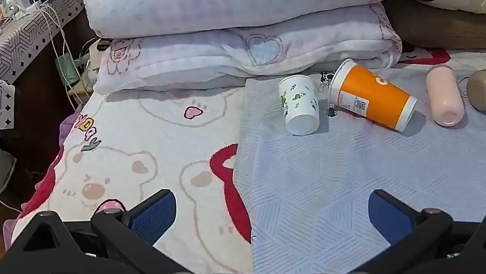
What's the real length of the white cup, longest dimension (cm)? Round it.
The estimate for the length of the white cup is 10 cm.

From this vantage point, how far off is the white cup (cm)? Round it.
The distance from the camera to the white cup is 46 cm.

Planning a pinch grasp on the white cup: how wide is it (cm)? Round it.
From the image, the width of the white cup is estimated at 6 cm.

